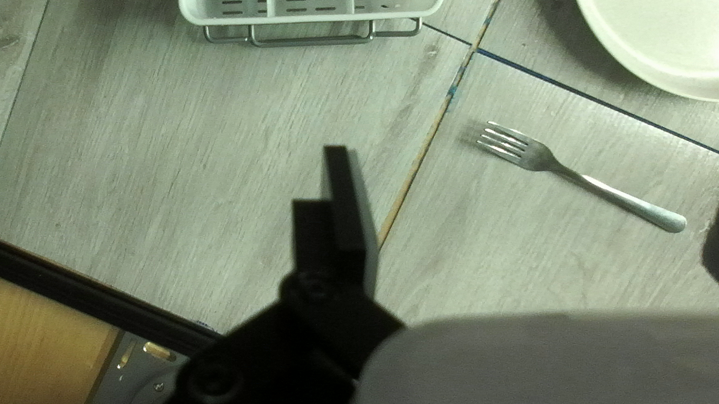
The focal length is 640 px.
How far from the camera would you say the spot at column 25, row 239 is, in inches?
19.8 in.
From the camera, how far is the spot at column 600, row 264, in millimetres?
541 mm.
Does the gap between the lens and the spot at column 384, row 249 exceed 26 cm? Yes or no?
Yes.
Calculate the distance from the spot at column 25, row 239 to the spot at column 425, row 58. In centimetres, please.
35.7 cm.
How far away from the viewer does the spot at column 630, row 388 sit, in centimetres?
7.7 cm.
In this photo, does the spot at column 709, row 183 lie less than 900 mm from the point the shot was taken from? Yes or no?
Yes.
